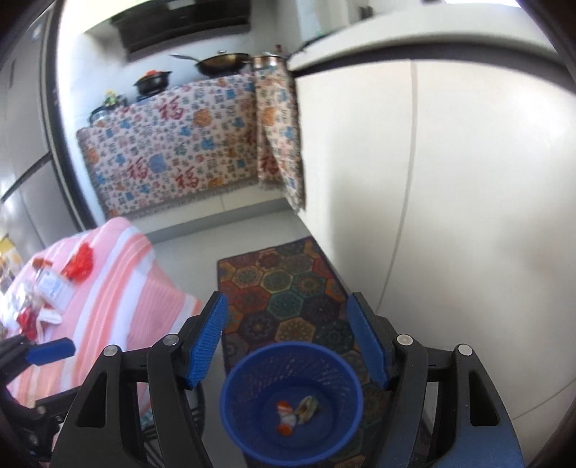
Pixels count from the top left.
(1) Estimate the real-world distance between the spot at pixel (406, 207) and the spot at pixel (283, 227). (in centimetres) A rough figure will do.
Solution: 84cm
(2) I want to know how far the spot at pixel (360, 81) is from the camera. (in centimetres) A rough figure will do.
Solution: 34cm
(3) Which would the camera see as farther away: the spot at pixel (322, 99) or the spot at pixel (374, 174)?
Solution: The spot at pixel (322, 99)
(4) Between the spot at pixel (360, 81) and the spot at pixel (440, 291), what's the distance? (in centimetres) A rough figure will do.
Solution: 41cm
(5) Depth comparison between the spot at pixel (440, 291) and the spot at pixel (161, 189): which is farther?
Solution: The spot at pixel (161, 189)
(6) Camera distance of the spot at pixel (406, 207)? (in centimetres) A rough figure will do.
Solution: 34cm
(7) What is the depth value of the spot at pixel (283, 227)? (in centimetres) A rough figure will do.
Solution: 115cm
